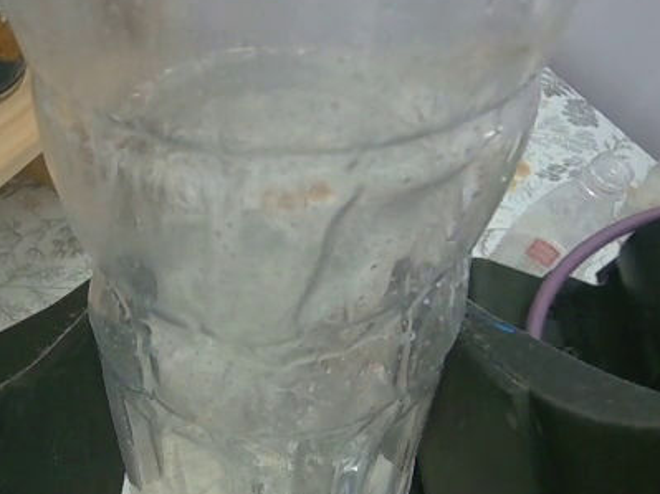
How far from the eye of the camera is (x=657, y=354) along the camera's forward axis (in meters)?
0.262

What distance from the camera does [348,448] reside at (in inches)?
3.58

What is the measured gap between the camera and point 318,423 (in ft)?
0.279

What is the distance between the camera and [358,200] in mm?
64

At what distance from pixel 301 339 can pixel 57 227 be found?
568 millimetres

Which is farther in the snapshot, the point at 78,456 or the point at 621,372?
the point at 621,372

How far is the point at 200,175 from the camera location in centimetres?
6.1

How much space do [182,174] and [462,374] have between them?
59 mm

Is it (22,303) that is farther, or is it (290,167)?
(22,303)

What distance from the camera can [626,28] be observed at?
0.884 metres

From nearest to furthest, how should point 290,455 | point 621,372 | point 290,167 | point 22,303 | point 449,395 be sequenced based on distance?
point 290,167, point 290,455, point 449,395, point 621,372, point 22,303

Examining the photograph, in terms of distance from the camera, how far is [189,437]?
0.293 ft

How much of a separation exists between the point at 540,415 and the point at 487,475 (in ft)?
0.073

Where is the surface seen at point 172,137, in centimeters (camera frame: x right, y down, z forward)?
(-1.5, -1.0, 6.0)

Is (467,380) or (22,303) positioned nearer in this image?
(467,380)

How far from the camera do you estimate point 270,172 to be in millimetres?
60

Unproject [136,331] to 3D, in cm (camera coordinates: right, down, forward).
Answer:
(-2.5, 1.1, 8.2)

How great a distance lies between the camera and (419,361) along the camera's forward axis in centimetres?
9.0

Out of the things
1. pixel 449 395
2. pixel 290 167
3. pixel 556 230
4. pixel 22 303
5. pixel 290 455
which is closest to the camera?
pixel 290 167

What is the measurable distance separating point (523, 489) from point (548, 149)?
31.87 inches

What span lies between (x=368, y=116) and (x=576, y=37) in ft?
3.282

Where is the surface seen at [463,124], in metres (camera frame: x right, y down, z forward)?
(0.013, -0.012, 0.066)
